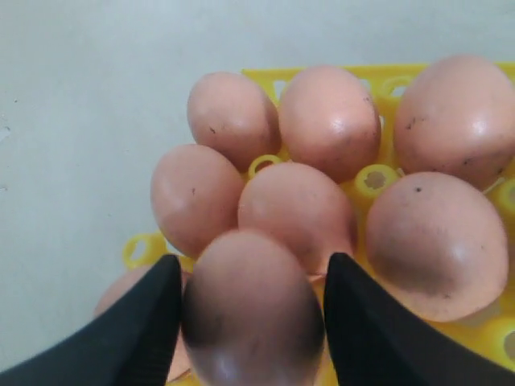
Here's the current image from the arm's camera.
- How far off are the gripper fingertips from the brown egg at pixel (253,310)? (Unit: millimetres)
- 20 mm.
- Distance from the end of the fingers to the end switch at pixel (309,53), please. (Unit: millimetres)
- I can't see the end switch here.
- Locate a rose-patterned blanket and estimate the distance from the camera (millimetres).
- I can't find the rose-patterned blanket in this picture.
